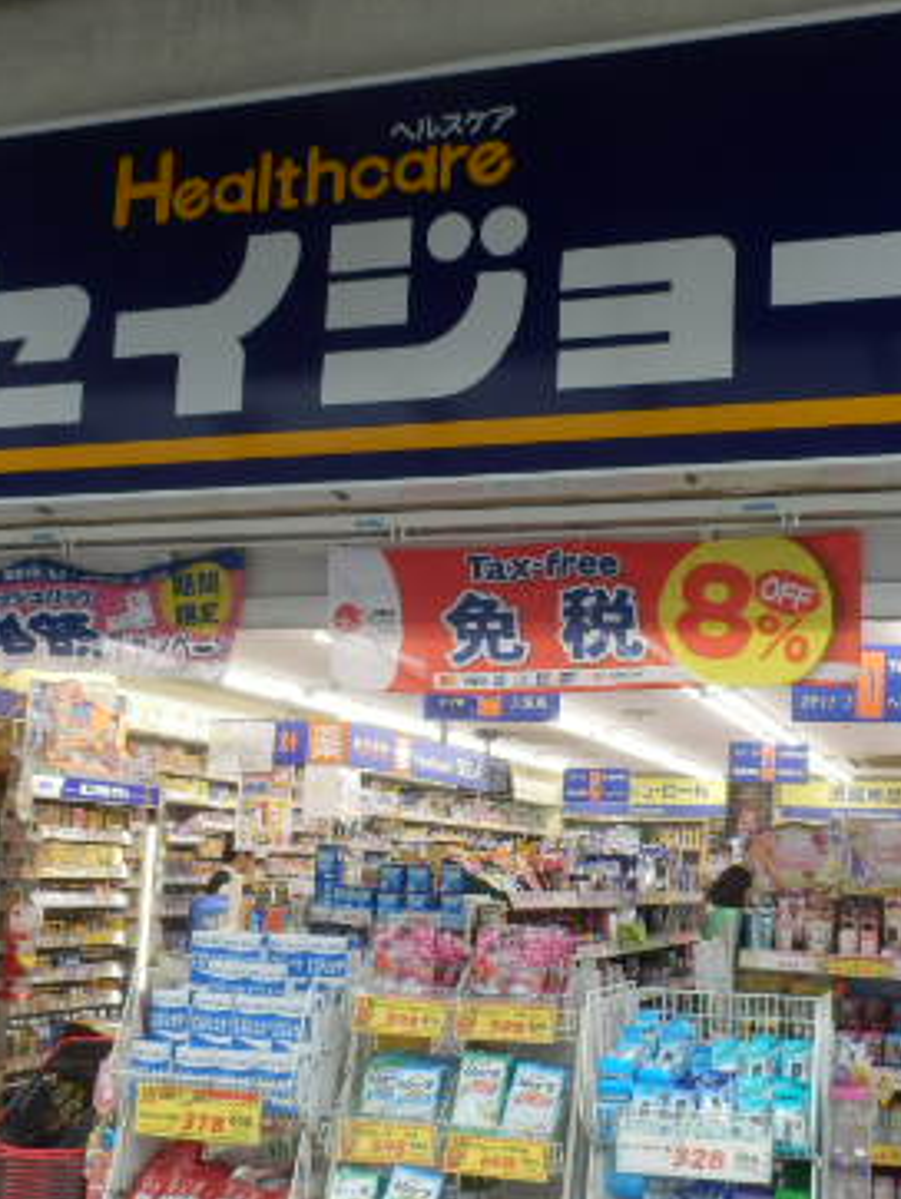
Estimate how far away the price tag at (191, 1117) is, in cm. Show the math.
Edges: (134, 1107), (264, 1122)
Physical size ≈ 29.7 cm
Size in the image = sqrt((264 - 134)^2 + (1122 - 1107)^2) = 131 px
Focal length ≈ 1470 px
Depth = focal length * physical size / size in the image = 1470 * 29.7 / 131 = 333.3 cm
